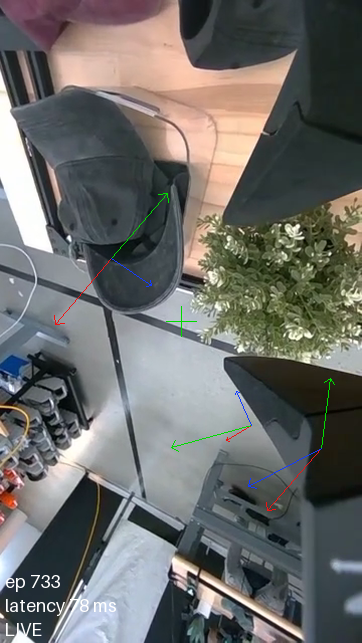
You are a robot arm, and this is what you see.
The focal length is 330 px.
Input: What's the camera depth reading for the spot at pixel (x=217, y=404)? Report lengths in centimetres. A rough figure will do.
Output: 234 cm
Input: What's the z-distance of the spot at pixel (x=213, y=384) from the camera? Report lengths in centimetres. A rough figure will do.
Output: 222 cm
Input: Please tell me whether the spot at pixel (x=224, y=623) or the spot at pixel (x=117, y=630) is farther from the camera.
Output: The spot at pixel (x=117, y=630)
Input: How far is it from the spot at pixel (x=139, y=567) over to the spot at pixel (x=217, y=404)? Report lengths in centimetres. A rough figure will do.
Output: 270 cm
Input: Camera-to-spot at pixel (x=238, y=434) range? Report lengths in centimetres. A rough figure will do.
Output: 244 cm
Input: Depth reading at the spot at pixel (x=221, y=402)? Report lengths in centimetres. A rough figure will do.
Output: 230 cm
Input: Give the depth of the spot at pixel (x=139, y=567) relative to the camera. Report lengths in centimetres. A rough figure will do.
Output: 368 cm
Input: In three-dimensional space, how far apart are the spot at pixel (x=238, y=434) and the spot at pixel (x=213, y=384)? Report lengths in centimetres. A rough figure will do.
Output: 52 cm
